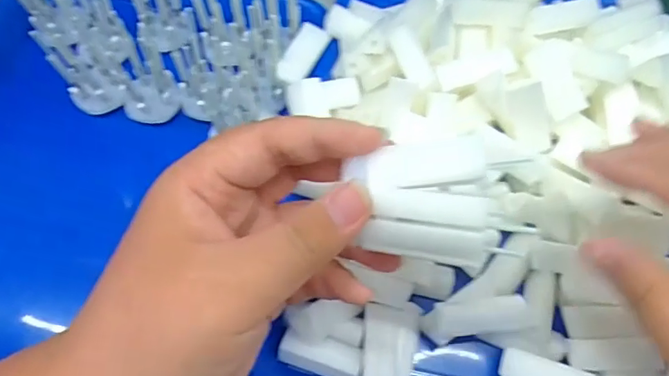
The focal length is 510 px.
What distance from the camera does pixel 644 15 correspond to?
310 mm

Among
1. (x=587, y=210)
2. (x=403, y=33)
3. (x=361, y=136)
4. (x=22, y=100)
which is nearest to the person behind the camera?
(x=361, y=136)

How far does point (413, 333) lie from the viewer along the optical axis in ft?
0.919

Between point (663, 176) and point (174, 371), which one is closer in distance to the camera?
point (174, 371)

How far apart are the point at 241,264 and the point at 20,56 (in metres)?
0.306

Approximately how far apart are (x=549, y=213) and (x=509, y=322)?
0.066 metres

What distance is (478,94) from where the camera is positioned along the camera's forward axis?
299mm

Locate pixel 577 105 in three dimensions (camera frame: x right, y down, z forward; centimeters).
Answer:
(14.0, -4.8, 29.2)

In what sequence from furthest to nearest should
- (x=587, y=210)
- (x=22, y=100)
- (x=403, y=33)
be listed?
(x=22, y=100) > (x=403, y=33) > (x=587, y=210)

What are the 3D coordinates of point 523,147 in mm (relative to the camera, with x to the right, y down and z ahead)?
(113, -24, 304)

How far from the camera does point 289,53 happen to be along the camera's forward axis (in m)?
0.340

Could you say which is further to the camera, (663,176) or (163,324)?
(663,176)

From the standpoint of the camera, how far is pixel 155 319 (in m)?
0.164

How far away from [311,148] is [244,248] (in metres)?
0.049

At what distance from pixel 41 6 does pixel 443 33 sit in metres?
0.274

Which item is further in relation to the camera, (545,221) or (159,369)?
(545,221)

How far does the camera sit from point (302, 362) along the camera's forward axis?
272 millimetres

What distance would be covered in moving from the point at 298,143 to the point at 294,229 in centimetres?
3.6

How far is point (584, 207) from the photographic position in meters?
0.276

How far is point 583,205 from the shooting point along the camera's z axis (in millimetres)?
276

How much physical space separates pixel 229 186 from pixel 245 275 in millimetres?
45

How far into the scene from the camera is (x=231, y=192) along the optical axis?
0.201 metres

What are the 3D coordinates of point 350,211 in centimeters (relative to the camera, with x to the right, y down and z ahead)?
(0.6, 0.8, 17.9)
